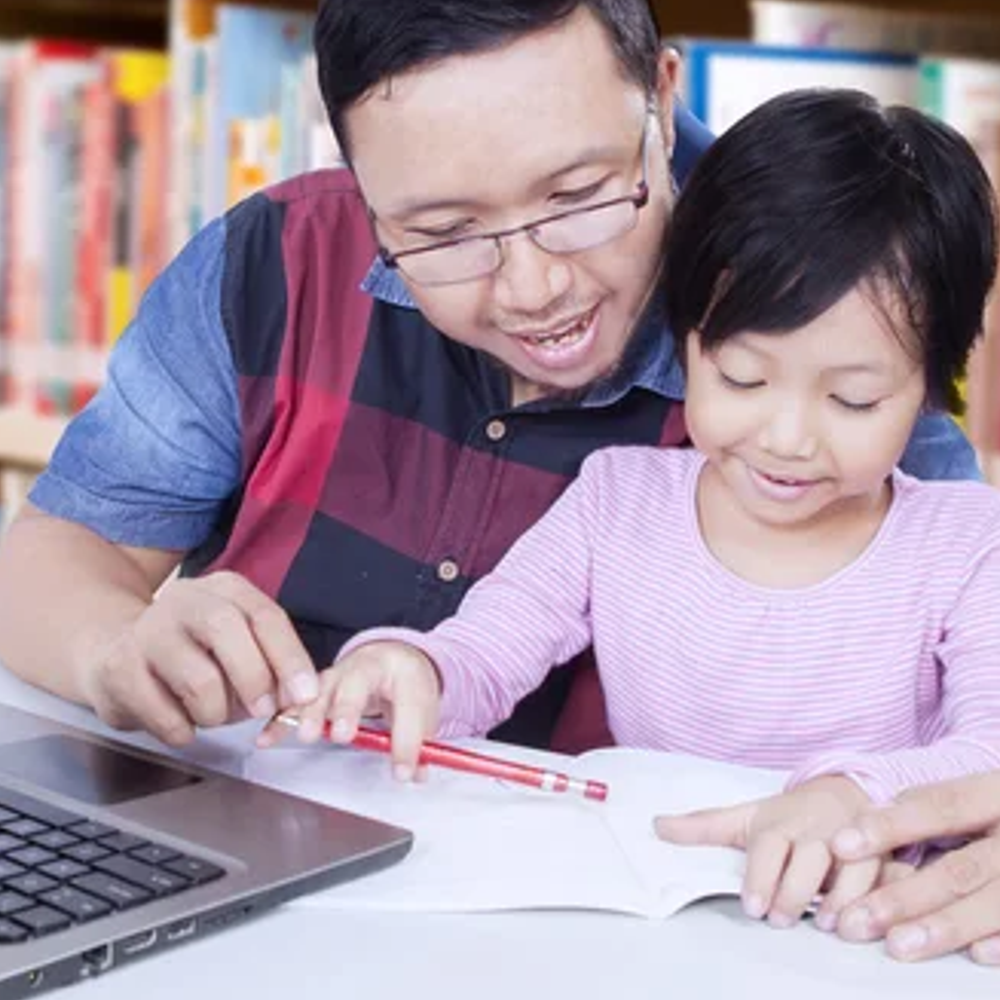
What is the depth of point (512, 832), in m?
0.83
